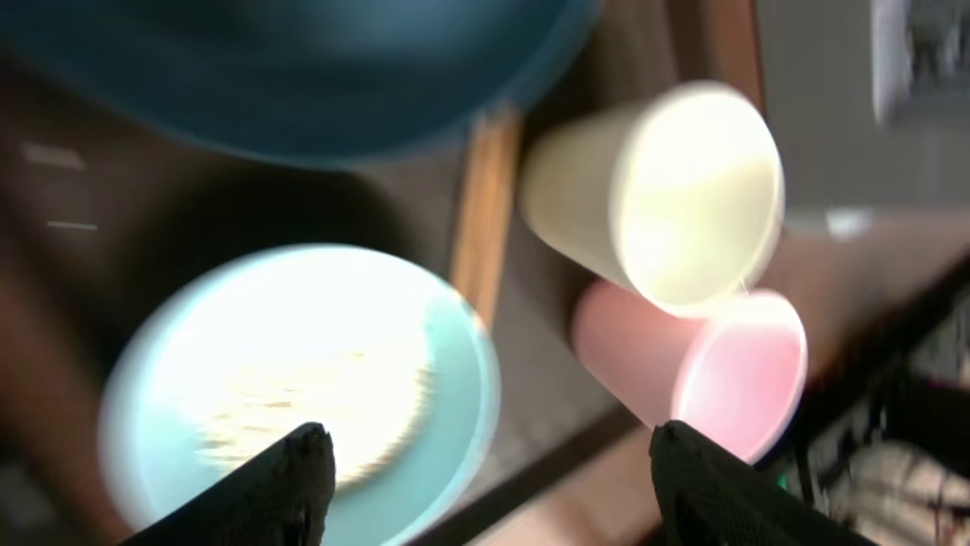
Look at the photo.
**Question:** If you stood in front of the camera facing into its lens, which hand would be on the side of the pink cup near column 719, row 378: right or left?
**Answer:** Left

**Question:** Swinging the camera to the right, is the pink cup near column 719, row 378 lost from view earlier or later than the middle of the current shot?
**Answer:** Later

